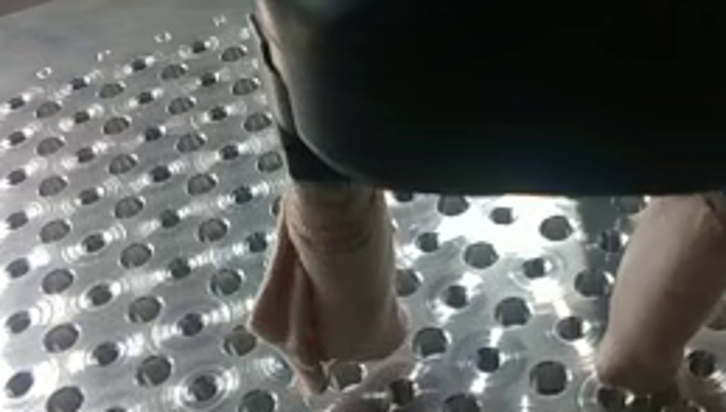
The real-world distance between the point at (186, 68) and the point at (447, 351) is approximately 0.15 m.
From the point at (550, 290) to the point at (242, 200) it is 0.09 m.
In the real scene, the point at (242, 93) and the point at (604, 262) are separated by 0.13 m, point to point.
